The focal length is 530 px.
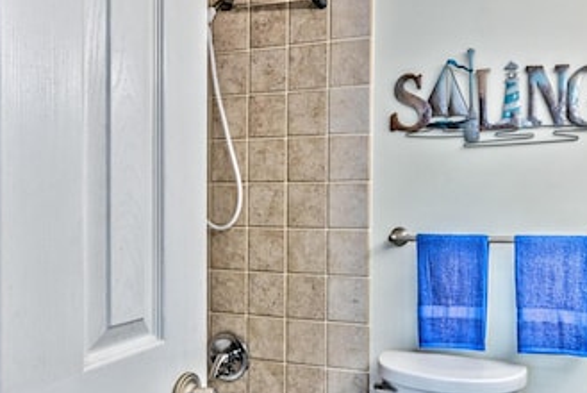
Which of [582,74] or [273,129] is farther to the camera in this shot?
[273,129]

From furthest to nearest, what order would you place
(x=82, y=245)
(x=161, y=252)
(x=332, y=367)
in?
1. (x=332, y=367)
2. (x=161, y=252)
3. (x=82, y=245)

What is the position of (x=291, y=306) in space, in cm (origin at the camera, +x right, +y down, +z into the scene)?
(0, 38, 182)

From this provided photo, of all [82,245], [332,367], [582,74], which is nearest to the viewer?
[82,245]

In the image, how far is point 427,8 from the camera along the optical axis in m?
1.68

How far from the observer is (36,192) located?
1.98 ft

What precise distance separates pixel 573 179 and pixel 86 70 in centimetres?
134

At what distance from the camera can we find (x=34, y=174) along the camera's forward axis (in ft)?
1.98

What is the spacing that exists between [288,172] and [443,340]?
767 mm

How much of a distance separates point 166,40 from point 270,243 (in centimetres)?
113

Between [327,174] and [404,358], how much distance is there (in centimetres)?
65

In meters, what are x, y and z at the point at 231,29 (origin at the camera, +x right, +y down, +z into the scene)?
(-0.21, -0.59, 1.99)

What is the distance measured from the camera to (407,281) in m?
1.67

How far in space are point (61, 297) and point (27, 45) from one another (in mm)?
266

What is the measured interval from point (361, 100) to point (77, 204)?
1.22m

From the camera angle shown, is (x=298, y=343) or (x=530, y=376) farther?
(x=298, y=343)

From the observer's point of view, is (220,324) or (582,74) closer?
(582,74)

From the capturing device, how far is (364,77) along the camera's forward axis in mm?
1737

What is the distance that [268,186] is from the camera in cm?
189

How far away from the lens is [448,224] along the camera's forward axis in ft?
5.31

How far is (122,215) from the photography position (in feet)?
2.38

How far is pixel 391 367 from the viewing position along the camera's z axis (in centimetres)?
154

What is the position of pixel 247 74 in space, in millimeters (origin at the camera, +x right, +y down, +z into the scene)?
(-148, -426, 1946)
